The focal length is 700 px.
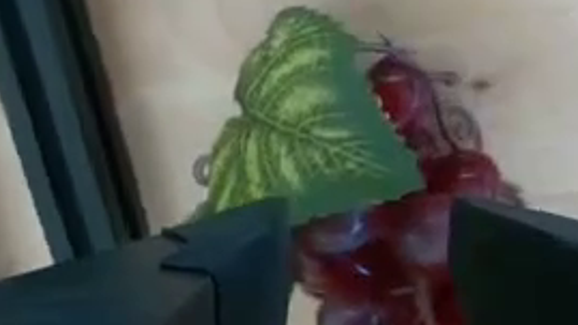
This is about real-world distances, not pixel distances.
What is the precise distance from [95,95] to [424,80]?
0.281ft

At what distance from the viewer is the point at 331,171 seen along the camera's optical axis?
134 mm

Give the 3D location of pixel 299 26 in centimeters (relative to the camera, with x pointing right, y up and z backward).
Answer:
(0.2, 2.9, -14.9)

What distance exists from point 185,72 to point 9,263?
3.11 inches

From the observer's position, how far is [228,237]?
79mm

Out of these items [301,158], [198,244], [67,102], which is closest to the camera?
[198,244]

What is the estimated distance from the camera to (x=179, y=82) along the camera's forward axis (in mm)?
186

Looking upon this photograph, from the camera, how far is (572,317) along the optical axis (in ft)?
0.245

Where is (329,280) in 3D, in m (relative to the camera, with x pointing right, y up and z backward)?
(0.009, -0.026, -0.156)

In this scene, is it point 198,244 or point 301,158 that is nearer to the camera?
point 198,244

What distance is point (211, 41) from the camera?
0.180 m

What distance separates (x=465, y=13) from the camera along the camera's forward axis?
6.60 inches

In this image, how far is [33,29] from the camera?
16.8 centimetres

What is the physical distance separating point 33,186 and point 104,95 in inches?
1.16

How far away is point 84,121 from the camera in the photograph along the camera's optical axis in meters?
0.177

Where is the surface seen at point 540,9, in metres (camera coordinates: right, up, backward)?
(0.061, 0.037, -0.164)

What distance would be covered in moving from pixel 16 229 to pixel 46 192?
0.091 feet

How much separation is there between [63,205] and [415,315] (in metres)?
0.095

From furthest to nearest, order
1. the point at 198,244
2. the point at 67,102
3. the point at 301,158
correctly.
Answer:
the point at 67,102 → the point at 301,158 → the point at 198,244

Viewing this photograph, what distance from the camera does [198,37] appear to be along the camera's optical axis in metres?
0.181

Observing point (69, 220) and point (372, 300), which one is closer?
point (372, 300)
